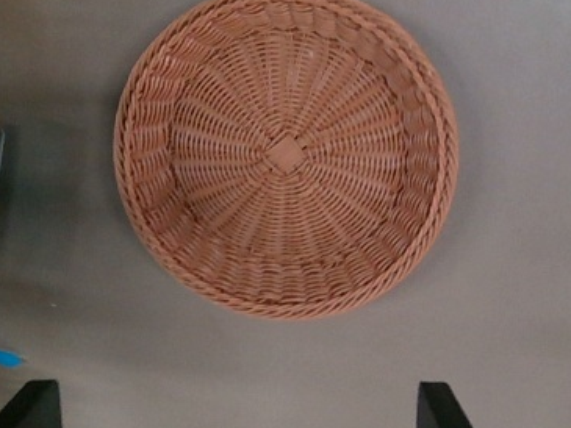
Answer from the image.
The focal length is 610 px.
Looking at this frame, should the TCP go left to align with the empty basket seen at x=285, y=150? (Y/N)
N
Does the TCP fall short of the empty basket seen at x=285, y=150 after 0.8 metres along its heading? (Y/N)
N
